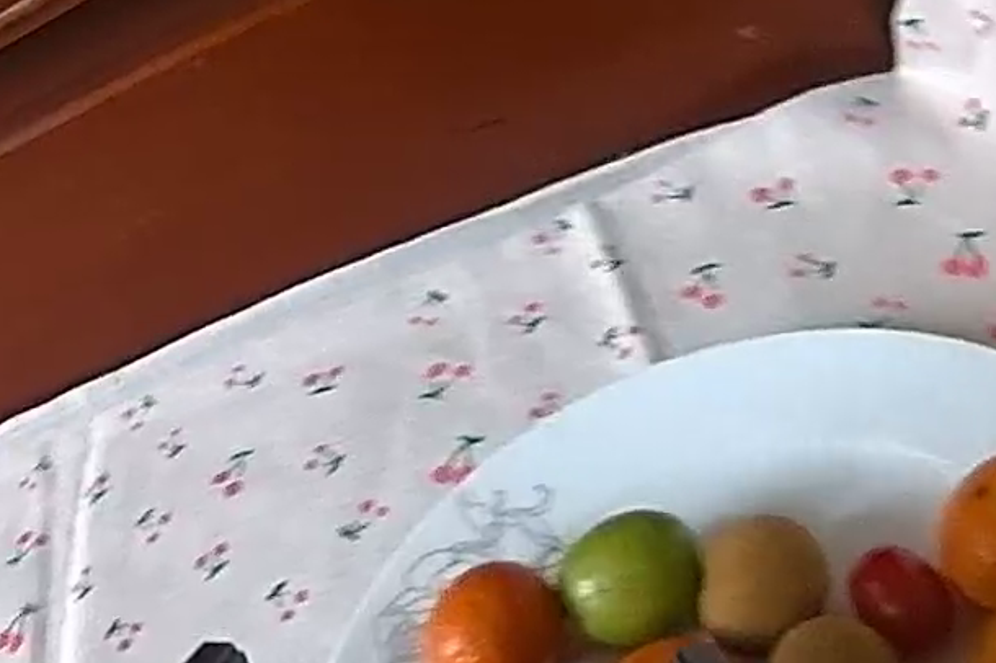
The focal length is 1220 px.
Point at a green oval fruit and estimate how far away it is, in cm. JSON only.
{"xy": [626, 582], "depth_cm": 25.2}
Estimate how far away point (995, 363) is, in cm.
26.5
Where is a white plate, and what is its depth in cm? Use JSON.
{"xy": [843, 433], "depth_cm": 28.0}
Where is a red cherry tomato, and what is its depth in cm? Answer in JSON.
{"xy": [897, 596], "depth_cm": 22.9}
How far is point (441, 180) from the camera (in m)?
0.393
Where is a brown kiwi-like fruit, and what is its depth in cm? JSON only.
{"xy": [761, 567], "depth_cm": 24.3}
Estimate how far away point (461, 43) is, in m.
0.361
